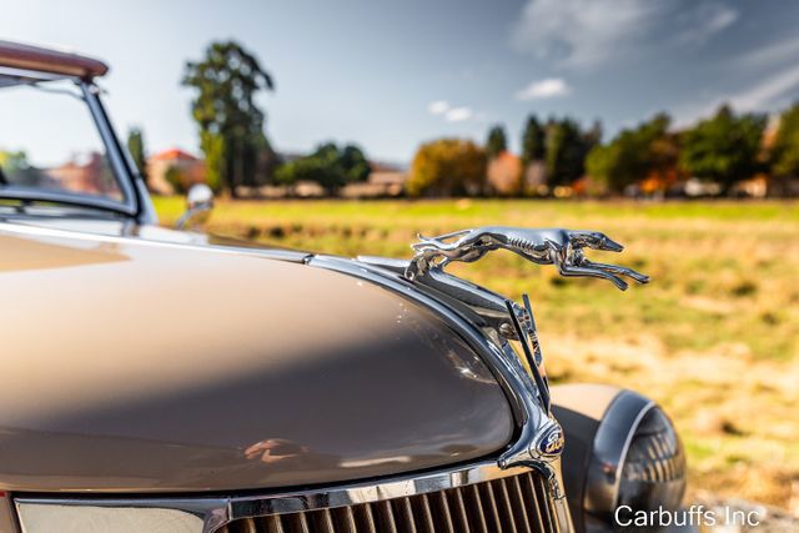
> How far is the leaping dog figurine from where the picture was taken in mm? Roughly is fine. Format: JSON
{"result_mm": 740}
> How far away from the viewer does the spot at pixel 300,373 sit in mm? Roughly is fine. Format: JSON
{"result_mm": 680}
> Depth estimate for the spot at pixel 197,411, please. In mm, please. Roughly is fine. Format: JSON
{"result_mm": 652}
